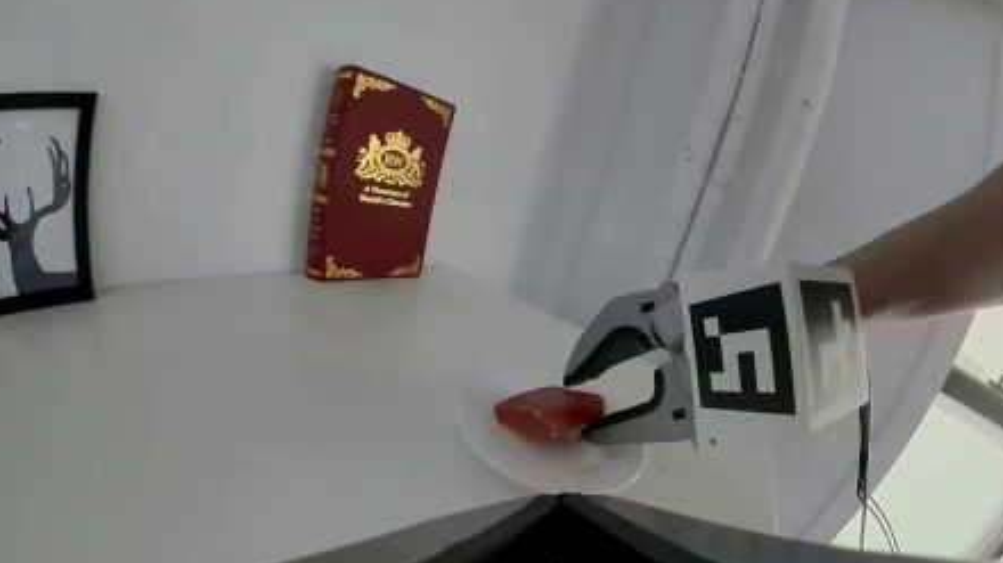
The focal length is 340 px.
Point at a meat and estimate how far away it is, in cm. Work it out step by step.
Location: (545, 411)
Opposite edges: (495, 414), (602, 414)
Size in pixels = 602 − 495 = 107 px
Real size ≈ 8.0 cm
Distance = focal length × real size / size in pixels = 340 × 8.0 / 107 = 25.4 cm
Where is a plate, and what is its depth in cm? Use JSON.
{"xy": [500, 443], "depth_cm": 23.2}
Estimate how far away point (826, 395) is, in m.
0.11
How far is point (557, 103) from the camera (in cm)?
70.1
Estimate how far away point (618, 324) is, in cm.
23.6
